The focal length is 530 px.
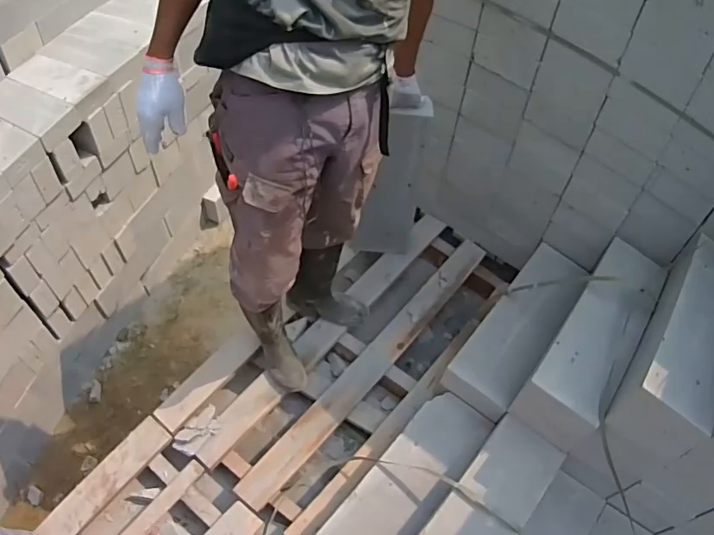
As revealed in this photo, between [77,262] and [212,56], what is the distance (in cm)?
195.4

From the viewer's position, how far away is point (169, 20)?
839mm

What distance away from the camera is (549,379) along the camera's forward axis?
1175 millimetres

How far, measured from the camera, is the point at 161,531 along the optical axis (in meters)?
0.691

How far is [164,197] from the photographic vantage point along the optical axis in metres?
2.849

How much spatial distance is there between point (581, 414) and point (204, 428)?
40.64 inches

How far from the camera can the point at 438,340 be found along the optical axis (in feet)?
5.861

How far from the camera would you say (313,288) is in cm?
164.1

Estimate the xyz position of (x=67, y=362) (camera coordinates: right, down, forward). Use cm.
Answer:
(-158.0, 49.2, 254.5)

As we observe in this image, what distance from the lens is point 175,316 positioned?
3034 millimetres

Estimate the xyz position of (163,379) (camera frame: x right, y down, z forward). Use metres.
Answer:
(-1.056, 0.596, 2.702)

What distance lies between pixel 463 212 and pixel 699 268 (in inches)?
35.93

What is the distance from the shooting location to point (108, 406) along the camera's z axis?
2.648 metres

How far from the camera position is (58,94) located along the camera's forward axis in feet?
6.304

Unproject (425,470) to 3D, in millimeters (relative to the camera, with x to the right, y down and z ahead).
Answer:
(177, 529, 1305)
